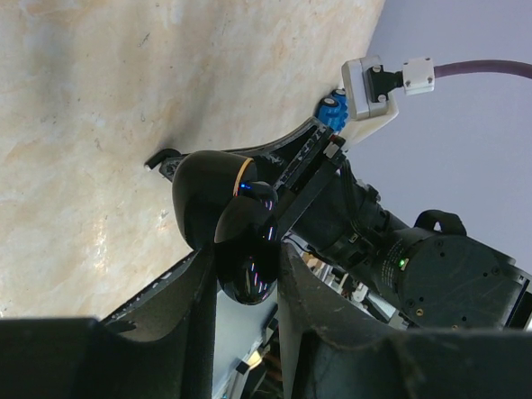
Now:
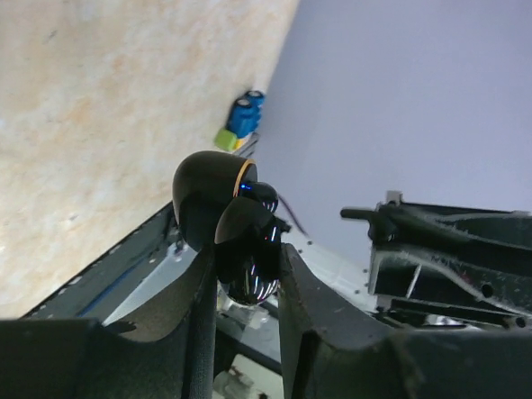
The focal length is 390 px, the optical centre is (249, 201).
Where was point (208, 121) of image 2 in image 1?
[293, 120]
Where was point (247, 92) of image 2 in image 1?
[333, 90]
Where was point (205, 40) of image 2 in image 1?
[290, 37]
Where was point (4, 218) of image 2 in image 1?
[104, 212]
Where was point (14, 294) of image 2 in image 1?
[113, 285]
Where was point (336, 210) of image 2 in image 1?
hidden
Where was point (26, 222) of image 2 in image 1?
[123, 216]
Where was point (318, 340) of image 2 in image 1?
on the gripper
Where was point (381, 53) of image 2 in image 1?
[482, 39]
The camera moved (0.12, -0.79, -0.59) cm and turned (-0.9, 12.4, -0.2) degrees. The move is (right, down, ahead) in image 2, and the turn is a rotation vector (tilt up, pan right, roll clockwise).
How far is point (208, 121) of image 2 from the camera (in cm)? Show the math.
Match in image 1: (293, 120)
Lens distortion: small
Without the rotation = (293, 120) rotated by (0.9, -12.4, 0.2) degrees = (209, 114)
Parallax in y = 114 - 121 = -7 px, too small to triangulate
Depth by eye: about 53.8 cm
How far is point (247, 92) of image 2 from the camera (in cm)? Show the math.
Match in image 1: (333, 90)
Lens distortion: small
Without the rotation = (333, 90) rotated by (0.9, -12.4, 0.2) degrees = (248, 86)
Parallax in y = 86 - 92 = -6 px, too small to triangulate
Depth by eye: about 65.5 cm
